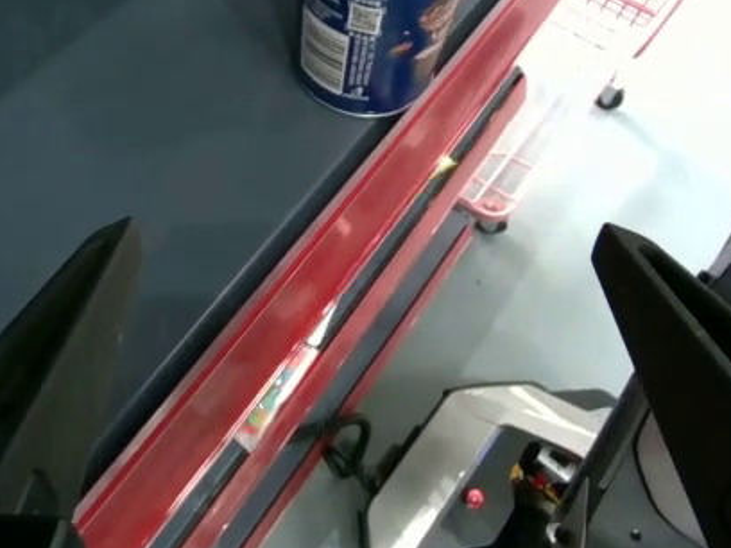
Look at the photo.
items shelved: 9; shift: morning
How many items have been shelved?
9 items
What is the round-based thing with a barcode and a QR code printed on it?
It is a blue can-shaped container with printed packaging.
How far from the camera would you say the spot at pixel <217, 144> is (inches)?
9.9 inches
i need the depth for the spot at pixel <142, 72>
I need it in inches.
10.3 inches
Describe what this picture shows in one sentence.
Two dark gripper fingers frame a view down over a dark surface with red edging, a blue can near the top, and a pale floor with red wire carts and a grey machine.
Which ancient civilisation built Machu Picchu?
Machu Picchu was built by the Inca.
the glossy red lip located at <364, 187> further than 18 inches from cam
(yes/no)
no
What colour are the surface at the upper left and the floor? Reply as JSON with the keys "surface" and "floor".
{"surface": "dark grey", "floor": "pale grey"}
